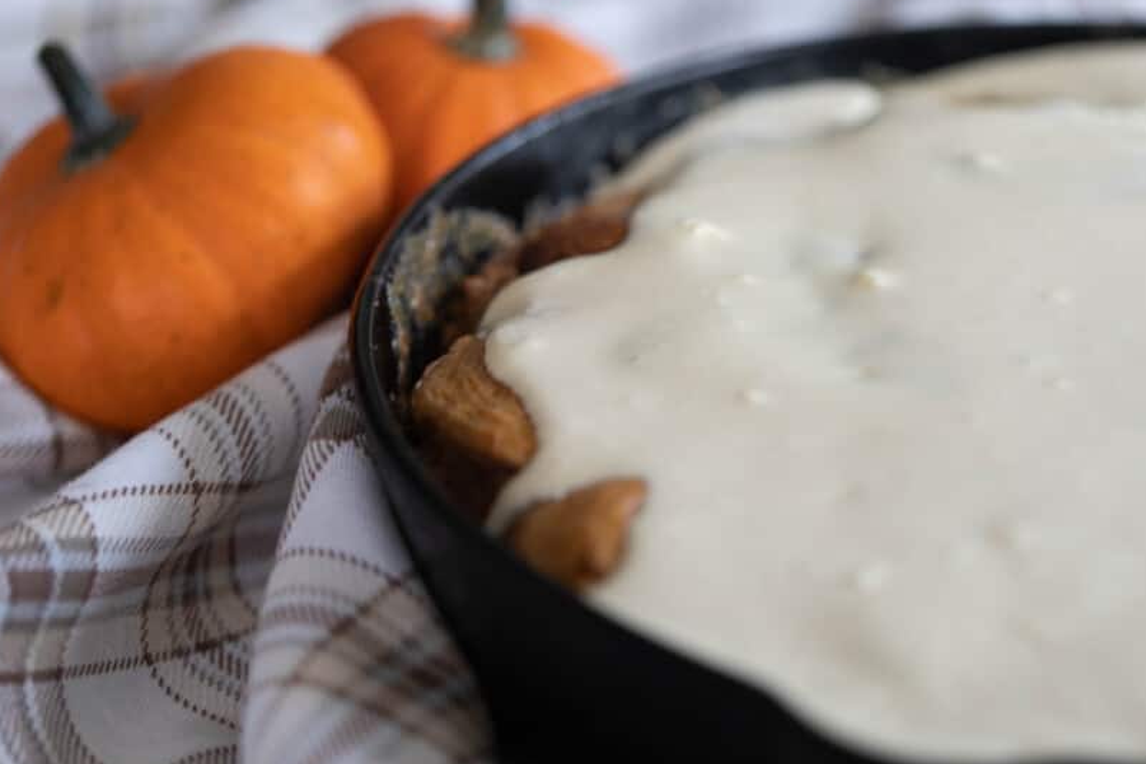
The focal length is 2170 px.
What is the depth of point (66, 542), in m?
0.328
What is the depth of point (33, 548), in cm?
32.5
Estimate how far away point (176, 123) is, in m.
0.396
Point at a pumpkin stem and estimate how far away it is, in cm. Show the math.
Position in the image: (82, 108)
Edge pixels: (50, 40), (103, 155)
Size in the image = √((103 − 50)² + (155 − 40)²) = 127 px
Real size ≈ 2.3 cm
Distance = focal length × real size / size in the image = 2170 × 2.3 / 127 = 39.3 cm
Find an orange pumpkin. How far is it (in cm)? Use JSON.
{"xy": [176, 228], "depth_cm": 38.5}
